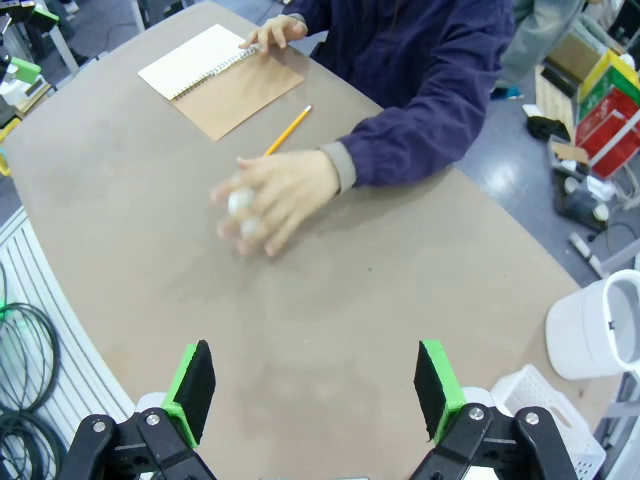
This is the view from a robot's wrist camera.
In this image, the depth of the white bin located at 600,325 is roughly 345 millimeters.
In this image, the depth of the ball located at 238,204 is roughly 411 millimeters.
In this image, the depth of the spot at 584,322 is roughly 376 millimeters.
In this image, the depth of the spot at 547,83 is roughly 1938 millimeters.
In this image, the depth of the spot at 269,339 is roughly 451 millimeters.
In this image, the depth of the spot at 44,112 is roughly 582 millimeters.
